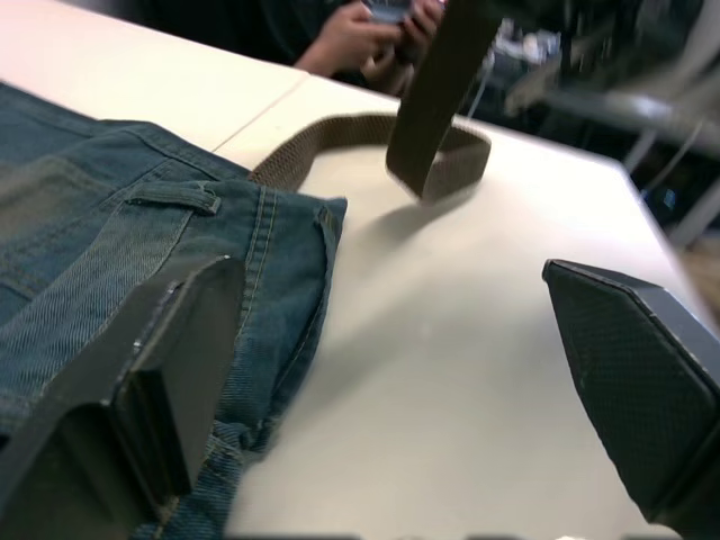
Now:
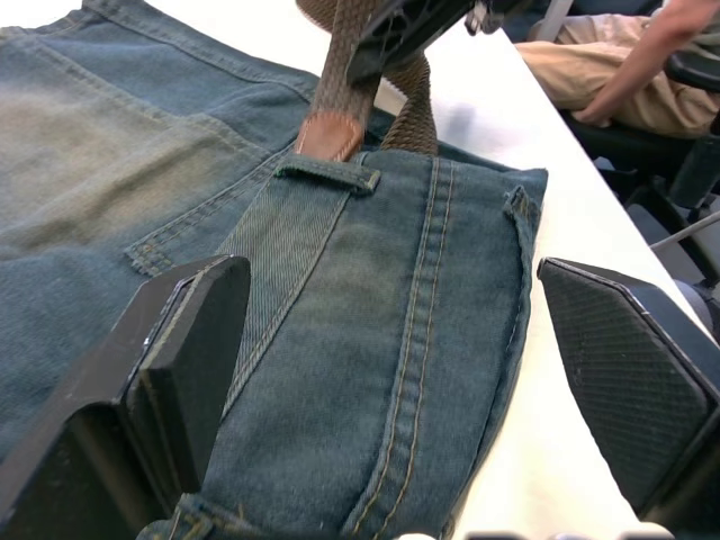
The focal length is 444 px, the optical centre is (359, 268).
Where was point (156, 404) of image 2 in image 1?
on the gripper
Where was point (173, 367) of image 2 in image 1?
on the gripper
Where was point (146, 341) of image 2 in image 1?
on the gripper
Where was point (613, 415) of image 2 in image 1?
on the gripper
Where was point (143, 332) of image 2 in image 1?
on the gripper
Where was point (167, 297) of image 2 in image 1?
on the gripper
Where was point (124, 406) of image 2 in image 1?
on the gripper
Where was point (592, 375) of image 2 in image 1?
on the gripper
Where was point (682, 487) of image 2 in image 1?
on the gripper
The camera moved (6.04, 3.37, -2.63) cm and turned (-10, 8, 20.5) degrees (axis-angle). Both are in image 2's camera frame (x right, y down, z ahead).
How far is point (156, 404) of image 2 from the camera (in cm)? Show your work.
Match in image 1: it moves with the camera, so can't triangulate
Depth by eye ~ 6.1 cm
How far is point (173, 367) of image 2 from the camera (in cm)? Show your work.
Match in image 1: it moves with the camera, so can't triangulate
Depth by eye ~ 6.0 cm
